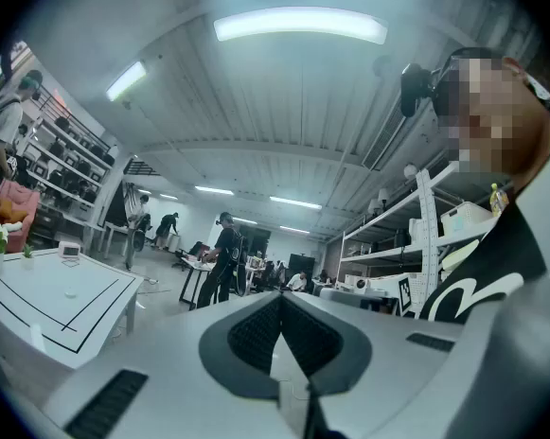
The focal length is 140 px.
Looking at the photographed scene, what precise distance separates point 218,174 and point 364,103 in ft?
11.378

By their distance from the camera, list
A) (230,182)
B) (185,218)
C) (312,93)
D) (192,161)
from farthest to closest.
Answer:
(185,218)
(230,182)
(192,161)
(312,93)

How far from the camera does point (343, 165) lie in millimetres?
2006

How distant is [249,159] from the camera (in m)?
2.755

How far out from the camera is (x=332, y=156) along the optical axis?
2.024m

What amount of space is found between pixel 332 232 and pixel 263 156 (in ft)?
11.586

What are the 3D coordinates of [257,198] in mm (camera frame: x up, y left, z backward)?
(641, 539, -4258)

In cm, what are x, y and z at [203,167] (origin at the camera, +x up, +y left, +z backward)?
(133.4, 185.2, -338.7)

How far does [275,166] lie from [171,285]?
3.388 metres

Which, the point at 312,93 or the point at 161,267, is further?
the point at 161,267

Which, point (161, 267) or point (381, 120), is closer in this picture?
point (381, 120)

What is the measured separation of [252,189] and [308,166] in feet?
6.483

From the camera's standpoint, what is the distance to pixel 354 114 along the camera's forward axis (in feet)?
4.443

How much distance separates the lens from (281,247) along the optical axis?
5.126 metres

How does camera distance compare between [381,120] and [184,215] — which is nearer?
[381,120]

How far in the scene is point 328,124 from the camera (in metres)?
1.629

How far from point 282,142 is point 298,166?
61.3 cm

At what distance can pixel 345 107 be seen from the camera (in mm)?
1317

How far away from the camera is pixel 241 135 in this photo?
2.210 m

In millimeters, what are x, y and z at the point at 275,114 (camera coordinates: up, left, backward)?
(1420, -5, -1684)

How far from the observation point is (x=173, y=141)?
2596 millimetres

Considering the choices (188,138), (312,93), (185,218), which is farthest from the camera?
(185,218)

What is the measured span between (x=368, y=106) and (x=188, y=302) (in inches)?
150.37
